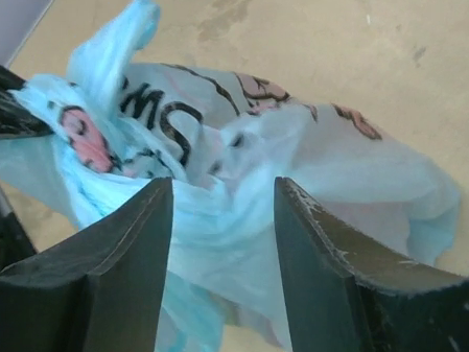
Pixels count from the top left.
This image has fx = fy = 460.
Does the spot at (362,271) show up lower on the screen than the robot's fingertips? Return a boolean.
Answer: true
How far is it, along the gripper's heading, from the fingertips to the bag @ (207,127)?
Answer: 58 mm
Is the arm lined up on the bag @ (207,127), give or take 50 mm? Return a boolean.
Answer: true
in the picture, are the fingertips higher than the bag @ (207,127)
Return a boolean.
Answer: false
